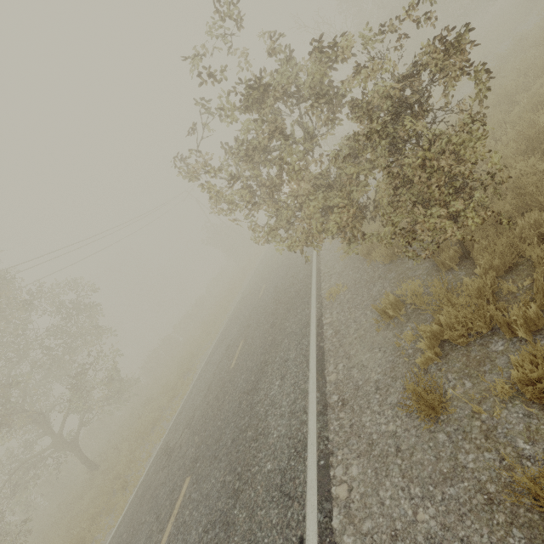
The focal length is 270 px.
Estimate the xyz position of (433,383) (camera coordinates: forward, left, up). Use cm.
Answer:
(332, -196, -136)

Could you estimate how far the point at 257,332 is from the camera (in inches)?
392

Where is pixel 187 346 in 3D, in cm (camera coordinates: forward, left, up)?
(2039, 634, -558)

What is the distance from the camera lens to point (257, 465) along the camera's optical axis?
188 inches

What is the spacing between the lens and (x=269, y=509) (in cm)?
393

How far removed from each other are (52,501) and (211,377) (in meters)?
15.1

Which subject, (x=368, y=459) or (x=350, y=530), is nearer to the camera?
(x=350, y=530)

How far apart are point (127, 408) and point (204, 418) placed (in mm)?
16479

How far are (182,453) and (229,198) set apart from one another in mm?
6921

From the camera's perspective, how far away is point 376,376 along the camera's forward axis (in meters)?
4.51

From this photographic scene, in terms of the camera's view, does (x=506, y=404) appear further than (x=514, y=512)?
Yes

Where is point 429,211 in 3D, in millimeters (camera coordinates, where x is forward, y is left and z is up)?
(4320, -2504, 965)

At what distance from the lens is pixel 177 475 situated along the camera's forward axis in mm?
6660

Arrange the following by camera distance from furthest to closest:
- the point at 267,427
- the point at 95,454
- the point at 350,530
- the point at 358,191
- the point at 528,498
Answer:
the point at 95,454 > the point at 358,191 > the point at 267,427 > the point at 350,530 > the point at 528,498

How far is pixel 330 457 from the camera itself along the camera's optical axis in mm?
3982

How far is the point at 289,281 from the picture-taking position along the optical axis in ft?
39.1

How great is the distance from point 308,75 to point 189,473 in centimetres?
874

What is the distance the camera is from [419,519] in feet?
8.90

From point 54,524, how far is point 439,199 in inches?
730

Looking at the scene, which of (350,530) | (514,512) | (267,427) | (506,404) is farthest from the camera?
(267,427)

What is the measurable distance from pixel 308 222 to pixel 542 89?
20.7 ft

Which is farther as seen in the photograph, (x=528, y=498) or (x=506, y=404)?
(x=506, y=404)

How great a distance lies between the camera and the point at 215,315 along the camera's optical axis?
20.9 meters
